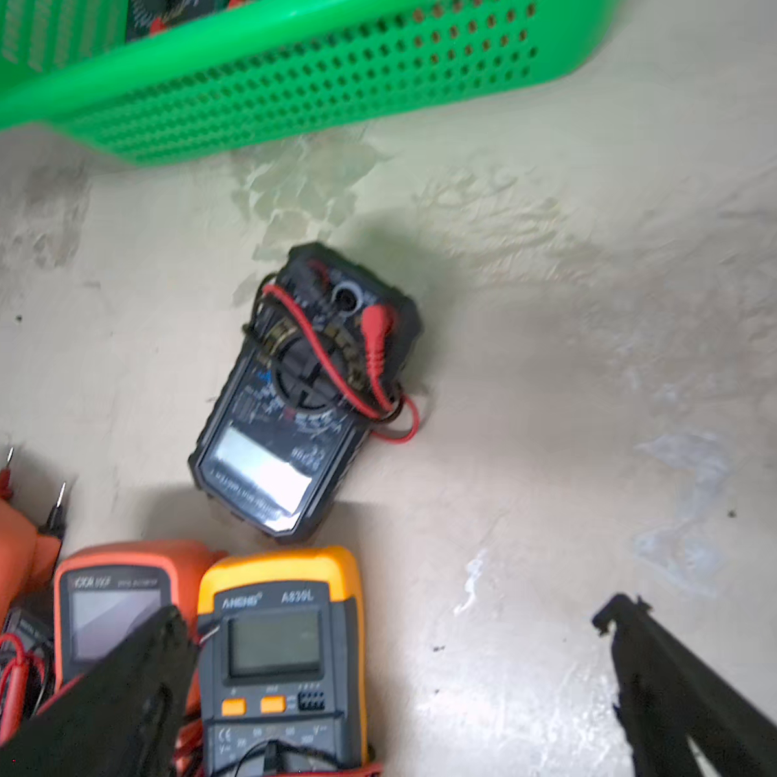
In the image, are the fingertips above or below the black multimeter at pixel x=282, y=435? below
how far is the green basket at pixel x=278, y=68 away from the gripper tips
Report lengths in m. 0.214
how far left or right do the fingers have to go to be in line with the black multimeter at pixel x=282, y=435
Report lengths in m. 0.053 to the left
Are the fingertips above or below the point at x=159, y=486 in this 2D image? below
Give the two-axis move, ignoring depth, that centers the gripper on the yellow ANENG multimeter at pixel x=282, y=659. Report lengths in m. 0.050 to the left and 0.093 down
